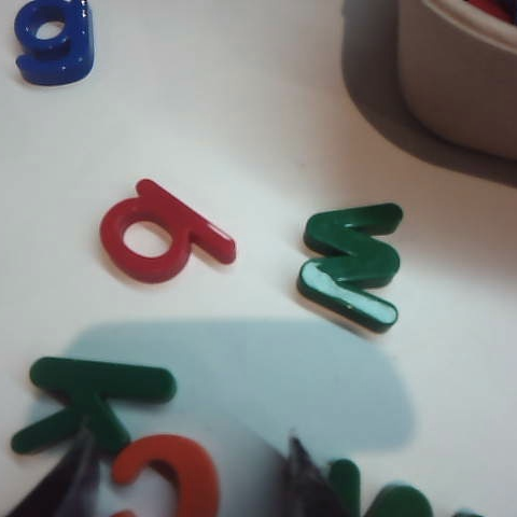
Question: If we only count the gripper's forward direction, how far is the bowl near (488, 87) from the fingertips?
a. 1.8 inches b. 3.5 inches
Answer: a

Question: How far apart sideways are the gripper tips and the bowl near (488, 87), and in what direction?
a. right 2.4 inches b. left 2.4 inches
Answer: a

